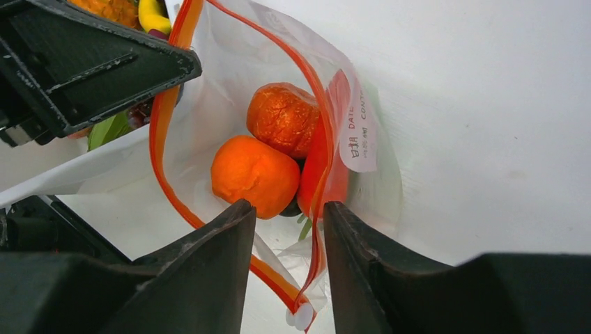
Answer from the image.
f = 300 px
closer to camera: pixel [428, 219] or pixel [145, 72]?
Answer:
Pixel [145, 72] is the nearer one.
What's the depth of pixel [235, 271] in this frame? A rough figure will do.
Answer:
I'd say 0.12 m.
Find the distance between pixel [117, 93] and the camera. A rough figure will do.
Answer:
About 0.17 m.
Could you tell me how far apart pixel [428, 219] and pixel [102, 250] really are? A rough figure will do.
Answer:
My estimate is 0.46 m.
How far back from pixel [78, 46] is pixel [102, 250] along the optical axis? A rough figure will do.
Answer:
0.29 m behind.
What's the camera's distance to pixel [408, 176]? A rough figure will do.
Answer:
I'd say 0.36 m.
What's the 3D distance pixel [408, 176] to pixel [117, 93]? A rough figure will do.
Answer:
Just about 0.31 m.
